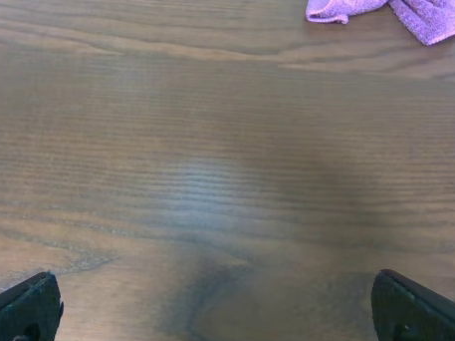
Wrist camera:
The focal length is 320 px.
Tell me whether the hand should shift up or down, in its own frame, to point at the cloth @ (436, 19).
Up.

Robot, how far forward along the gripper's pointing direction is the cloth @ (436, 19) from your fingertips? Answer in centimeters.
27.3 centimeters.

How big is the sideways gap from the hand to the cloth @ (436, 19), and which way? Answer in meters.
Right: 0.215 meters.

